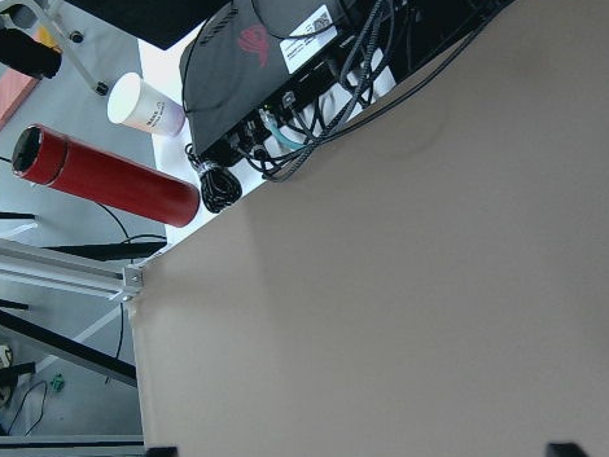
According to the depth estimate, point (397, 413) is 0.484 m from the camera.
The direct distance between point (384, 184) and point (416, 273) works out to 0.096 m.
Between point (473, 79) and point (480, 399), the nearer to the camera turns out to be point (480, 399).
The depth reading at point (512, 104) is 0.489 m.
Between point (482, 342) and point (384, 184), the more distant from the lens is point (384, 184).
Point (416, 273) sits 0.504 m from the camera.
